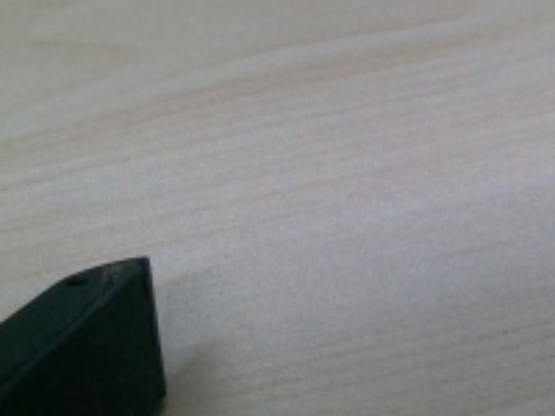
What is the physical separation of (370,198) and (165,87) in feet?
0.18

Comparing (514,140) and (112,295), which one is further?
(514,140)

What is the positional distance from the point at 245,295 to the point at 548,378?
0.06 m

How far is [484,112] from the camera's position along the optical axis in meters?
0.12

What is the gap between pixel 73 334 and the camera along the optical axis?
7.6 cm

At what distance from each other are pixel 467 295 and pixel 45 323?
6.9 cm

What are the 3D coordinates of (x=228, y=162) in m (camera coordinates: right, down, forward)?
(-0.009, -0.009, 0.130)

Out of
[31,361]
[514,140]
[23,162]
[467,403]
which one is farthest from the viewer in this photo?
[23,162]

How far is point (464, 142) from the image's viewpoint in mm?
122

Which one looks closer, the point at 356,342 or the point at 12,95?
the point at 356,342

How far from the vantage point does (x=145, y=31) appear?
152mm

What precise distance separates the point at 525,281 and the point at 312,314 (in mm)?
40

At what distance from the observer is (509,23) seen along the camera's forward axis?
0.13m

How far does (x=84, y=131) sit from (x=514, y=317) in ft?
0.32

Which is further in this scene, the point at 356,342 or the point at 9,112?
the point at 9,112

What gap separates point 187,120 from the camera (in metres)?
0.14

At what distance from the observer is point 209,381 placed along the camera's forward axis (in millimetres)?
110

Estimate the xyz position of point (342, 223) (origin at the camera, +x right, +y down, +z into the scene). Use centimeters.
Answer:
(1.3, 0.3, 11.9)

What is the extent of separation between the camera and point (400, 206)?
0.385 feet

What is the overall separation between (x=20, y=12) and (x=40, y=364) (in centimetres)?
11.6

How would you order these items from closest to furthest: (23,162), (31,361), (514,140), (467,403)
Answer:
(31,361)
(467,403)
(514,140)
(23,162)

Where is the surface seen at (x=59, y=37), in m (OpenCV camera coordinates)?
(-0.049, -0.039, 0.155)

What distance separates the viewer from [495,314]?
0.10 metres
